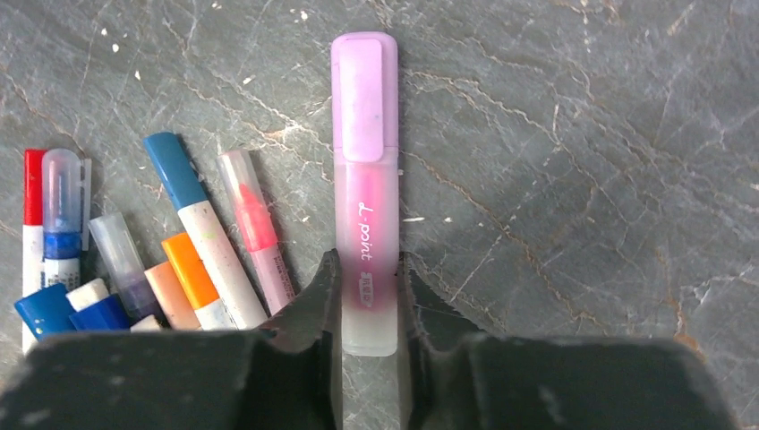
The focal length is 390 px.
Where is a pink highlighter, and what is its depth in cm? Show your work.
Pixel: (365, 215)
Edges: (364, 32), (372, 356)
Size in pixels = √((372 − 364)² + (356 − 32)²) = 324 px
Physical size ≈ 11.5 cm
Distance from the camera = focal length × physical size / size in pixels = 390 × 11.5 / 324 = 13.8 cm
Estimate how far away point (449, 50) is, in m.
0.142
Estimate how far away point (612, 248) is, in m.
0.146
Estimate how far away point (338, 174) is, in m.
0.137
